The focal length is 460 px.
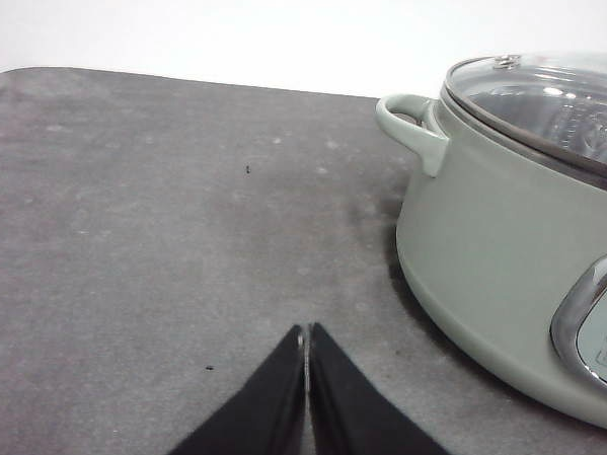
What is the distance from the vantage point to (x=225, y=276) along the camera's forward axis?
1.078 feet

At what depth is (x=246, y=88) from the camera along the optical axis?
710 mm

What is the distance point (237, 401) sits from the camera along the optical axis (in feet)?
0.293

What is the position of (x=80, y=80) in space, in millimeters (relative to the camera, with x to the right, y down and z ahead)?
(-313, -207, 657)

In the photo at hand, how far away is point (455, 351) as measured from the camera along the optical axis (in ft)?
0.944

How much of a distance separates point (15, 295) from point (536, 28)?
728 mm

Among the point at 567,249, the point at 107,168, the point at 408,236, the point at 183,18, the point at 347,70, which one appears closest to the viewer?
the point at 567,249

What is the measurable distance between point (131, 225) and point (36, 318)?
108 millimetres

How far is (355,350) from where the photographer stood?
0.281 meters

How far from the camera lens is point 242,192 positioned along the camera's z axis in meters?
0.433

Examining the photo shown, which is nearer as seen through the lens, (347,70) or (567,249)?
(567,249)

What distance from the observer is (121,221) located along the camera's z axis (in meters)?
0.374

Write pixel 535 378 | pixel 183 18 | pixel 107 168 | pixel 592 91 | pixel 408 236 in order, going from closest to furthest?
pixel 535 378, pixel 408 236, pixel 592 91, pixel 107 168, pixel 183 18

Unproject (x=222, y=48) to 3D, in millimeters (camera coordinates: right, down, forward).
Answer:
(-120, -267, 688)

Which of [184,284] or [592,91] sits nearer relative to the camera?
[184,284]

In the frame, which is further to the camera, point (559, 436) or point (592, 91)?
point (592, 91)

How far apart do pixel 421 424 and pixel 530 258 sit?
10.3cm

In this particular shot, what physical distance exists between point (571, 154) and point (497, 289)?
74 millimetres

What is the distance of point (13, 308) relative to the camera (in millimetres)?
285

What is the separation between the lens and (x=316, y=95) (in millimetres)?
716

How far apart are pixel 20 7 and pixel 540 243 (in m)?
0.745

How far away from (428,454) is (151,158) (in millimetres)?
448

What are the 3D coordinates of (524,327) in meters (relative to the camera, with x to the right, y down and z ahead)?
(0.108, 0.049, 0.223)
